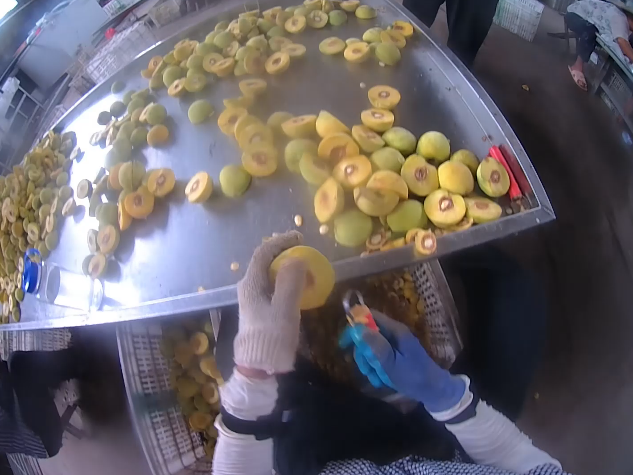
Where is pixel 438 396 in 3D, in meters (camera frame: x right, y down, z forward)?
(0.145, 0.183, 0.257)

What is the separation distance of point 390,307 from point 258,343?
1.559 feet

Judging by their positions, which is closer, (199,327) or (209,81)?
(209,81)

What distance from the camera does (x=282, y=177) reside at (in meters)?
0.487

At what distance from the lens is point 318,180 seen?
0.425 m

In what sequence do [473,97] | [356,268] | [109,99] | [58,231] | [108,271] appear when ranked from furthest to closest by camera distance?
[109,99] > [58,231] > [108,271] > [473,97] > [356,268]

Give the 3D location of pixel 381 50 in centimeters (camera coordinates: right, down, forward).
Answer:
(15.6, -43.7, 51.9)

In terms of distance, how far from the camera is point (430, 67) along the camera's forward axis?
533mm

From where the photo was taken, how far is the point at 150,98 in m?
0.687

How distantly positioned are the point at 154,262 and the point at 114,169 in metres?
0.289

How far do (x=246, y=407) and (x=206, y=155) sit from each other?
1.644 ft

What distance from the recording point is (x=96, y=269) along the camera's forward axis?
1.569ft

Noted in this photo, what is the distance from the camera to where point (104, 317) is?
16.18 inches

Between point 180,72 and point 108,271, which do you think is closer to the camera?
point 108,271

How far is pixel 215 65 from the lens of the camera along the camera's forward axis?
61.8cm

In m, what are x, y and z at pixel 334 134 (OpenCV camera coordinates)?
(0.029, -0.168, 0.424)

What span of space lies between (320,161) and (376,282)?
0.377m

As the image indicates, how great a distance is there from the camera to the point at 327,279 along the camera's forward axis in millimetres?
296

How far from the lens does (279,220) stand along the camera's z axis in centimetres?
45.6

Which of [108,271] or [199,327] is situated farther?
[199,327]

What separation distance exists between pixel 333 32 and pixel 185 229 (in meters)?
0.669

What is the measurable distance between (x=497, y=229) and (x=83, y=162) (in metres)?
1.542

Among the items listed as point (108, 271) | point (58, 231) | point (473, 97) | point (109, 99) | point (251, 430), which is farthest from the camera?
point (109, 99)
